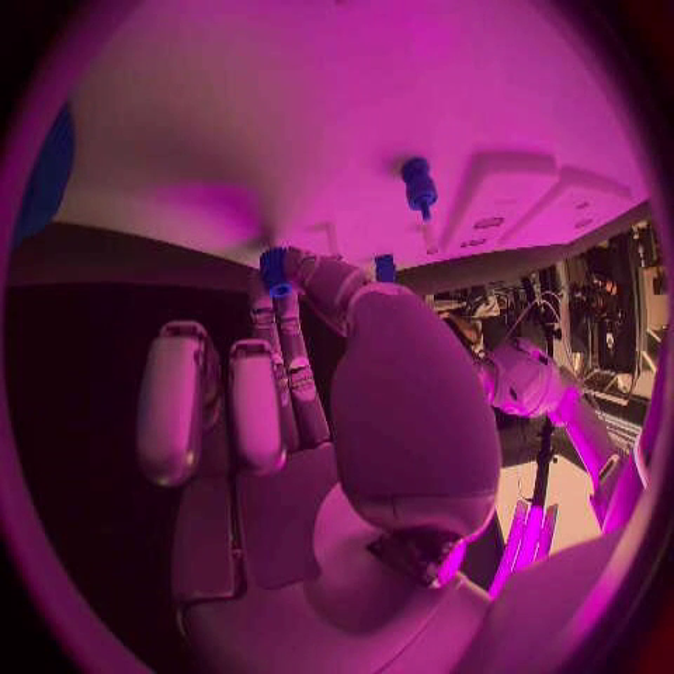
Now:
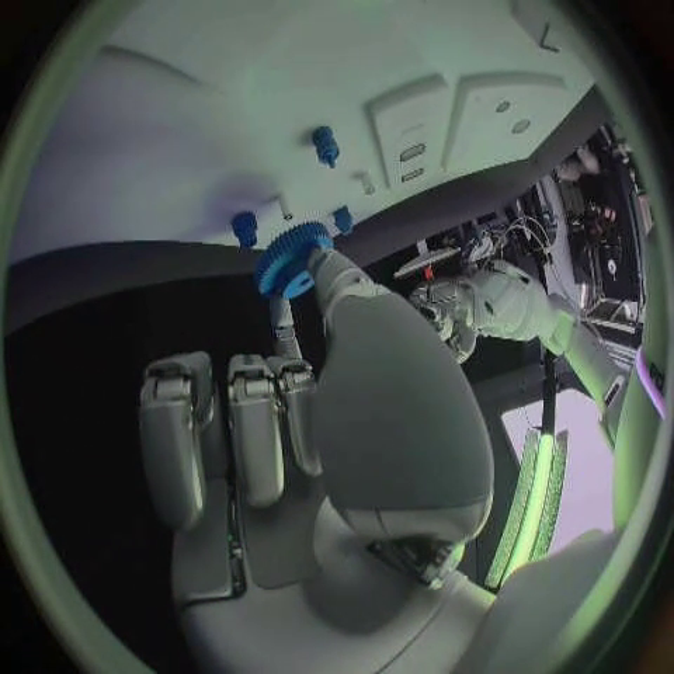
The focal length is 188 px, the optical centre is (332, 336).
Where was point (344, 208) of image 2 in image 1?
[389, 257]
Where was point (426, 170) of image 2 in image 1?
[487, 241]
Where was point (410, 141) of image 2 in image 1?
[494, 212]
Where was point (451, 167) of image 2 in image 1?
[507, 242]
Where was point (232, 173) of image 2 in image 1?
[282, 175]
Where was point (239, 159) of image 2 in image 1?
[299, 157]
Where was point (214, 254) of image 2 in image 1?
[226, 270]
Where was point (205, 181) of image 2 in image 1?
[238, 174]
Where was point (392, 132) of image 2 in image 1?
[487, 198]
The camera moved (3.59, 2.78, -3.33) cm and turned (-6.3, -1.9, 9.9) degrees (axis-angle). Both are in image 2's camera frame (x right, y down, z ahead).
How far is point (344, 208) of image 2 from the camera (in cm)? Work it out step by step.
Same point in image 1: (389, 257)
Lens distortion: too large to triangulate
Depth by eye ≈ 19.4 cm
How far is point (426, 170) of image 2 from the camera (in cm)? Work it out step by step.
Same point in image 1: (487, 241)
Lens distortion: too large to triangulate
Depth by eye ≈ 15.2 cm
